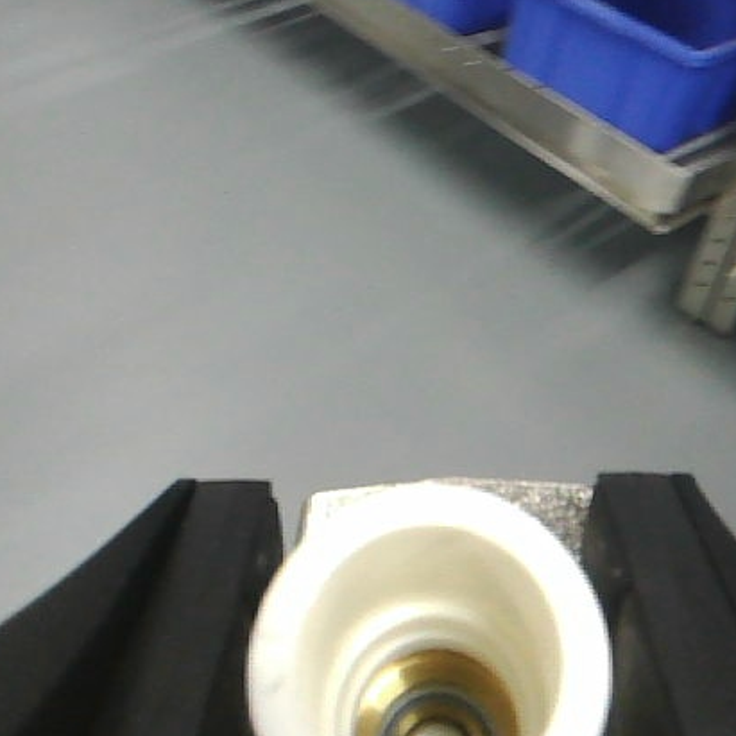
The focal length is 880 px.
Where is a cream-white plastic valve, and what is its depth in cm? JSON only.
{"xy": [428, 615], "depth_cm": 12.0}
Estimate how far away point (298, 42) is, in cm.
218.0
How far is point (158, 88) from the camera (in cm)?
200.0
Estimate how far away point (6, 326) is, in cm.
147.4
